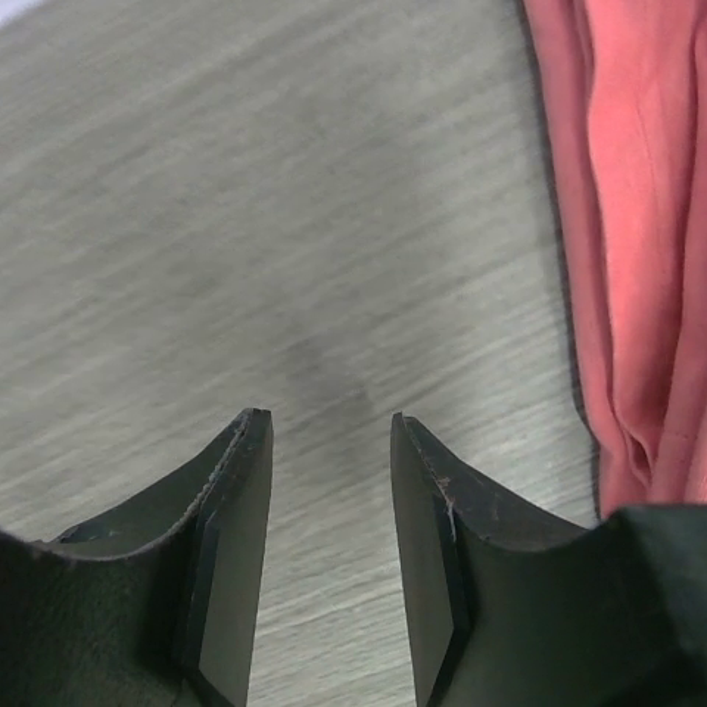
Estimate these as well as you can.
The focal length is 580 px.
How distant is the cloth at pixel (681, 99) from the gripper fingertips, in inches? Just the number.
5
